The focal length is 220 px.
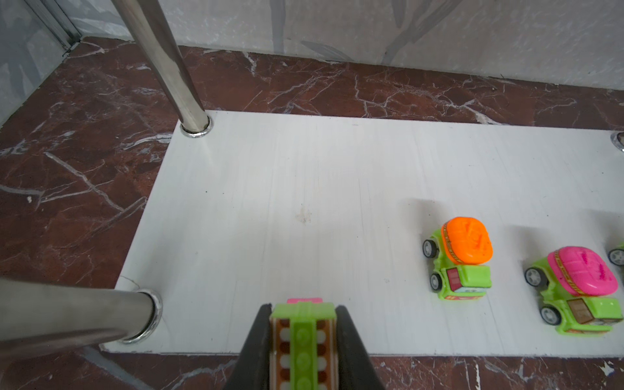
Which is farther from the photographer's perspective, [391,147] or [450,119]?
[450,119]

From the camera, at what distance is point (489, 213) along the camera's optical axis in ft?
0.634

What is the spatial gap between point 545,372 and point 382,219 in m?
0.202

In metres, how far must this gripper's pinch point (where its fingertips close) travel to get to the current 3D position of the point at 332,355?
0.020

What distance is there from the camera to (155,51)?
0.483ft

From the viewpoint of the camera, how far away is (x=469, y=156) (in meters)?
0.220

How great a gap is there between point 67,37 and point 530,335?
0.738m

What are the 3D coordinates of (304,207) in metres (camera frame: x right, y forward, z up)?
(-0.005, 0.187, -0.011)

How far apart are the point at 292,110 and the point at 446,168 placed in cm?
21.7

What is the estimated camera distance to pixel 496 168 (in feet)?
0.707

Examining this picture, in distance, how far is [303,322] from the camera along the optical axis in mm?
76

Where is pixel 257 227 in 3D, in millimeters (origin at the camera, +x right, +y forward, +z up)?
(-43, 177, -26)

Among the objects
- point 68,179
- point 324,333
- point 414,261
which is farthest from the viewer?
point 68,179

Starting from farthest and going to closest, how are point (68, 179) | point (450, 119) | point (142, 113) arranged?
point (450, 119)
point (142, 113)
point (68, 179)

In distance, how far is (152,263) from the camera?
0.530 ft

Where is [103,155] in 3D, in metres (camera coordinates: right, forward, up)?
(-0.263, 0.277, 0.045)

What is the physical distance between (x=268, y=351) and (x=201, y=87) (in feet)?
1.216

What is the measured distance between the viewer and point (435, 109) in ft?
1.127

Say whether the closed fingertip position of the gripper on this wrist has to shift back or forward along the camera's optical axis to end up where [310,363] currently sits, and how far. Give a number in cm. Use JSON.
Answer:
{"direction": "back", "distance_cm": 1.9}

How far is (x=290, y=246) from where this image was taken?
17.2 centimetres

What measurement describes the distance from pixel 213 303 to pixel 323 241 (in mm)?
88

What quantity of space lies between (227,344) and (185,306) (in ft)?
0.125

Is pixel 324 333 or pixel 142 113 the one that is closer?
pixel 324 333

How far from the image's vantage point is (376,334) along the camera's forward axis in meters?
0.149

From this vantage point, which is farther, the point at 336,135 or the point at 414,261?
the point at 336,135

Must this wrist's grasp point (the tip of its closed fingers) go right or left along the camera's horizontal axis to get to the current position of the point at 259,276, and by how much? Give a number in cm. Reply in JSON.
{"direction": "left", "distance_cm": 3.7}

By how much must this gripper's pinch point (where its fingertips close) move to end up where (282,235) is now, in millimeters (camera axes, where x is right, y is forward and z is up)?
(-22, 81, 20)
